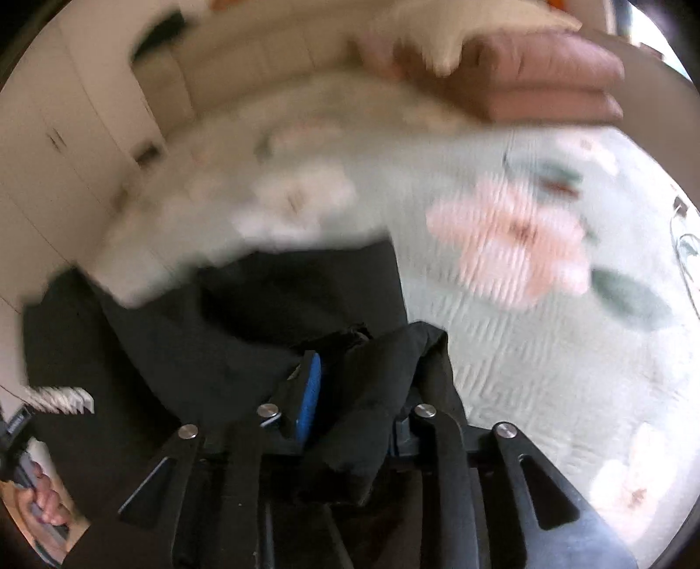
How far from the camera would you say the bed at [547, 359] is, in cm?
19.0
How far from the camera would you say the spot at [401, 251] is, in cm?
29.8
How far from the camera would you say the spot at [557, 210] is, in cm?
27.7
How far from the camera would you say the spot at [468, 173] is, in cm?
35.3
